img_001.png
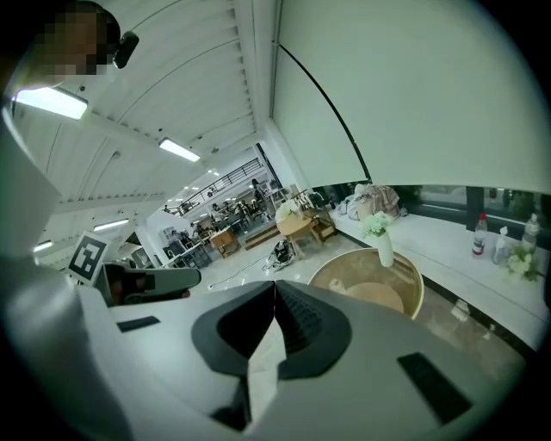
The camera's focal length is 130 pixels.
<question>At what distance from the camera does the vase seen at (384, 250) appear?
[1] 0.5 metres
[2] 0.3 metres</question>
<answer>1</answer>
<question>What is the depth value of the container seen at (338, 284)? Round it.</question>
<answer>0.6 metres.</answer>
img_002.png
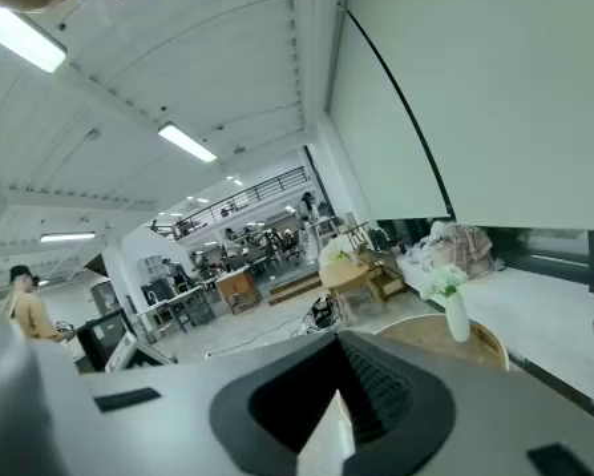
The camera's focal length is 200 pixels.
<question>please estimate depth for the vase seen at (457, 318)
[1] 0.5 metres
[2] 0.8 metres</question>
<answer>1</answer>
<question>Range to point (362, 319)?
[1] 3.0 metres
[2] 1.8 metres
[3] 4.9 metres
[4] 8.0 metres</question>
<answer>2</answer>
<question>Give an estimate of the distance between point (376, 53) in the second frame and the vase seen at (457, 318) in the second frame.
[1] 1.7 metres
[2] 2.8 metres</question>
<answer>1</answer>
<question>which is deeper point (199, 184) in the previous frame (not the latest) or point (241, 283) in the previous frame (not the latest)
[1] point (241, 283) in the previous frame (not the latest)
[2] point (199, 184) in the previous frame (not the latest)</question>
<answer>2</answer>
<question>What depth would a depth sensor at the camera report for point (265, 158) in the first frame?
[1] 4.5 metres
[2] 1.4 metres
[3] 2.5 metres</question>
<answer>1</answer>
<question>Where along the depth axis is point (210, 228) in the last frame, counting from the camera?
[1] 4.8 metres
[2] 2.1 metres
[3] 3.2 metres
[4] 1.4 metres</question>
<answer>1</answer>
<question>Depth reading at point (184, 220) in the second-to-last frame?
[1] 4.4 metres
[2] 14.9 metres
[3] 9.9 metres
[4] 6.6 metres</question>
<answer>1</answer>
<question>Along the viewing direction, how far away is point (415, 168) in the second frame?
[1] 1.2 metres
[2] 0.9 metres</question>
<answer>1</answer>
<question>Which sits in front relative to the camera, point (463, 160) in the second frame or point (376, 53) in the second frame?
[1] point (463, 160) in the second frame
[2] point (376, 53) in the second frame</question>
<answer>1</answer>
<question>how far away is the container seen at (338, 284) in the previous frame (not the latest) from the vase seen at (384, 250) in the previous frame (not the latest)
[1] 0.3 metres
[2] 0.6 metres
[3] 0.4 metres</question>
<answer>1</answer>
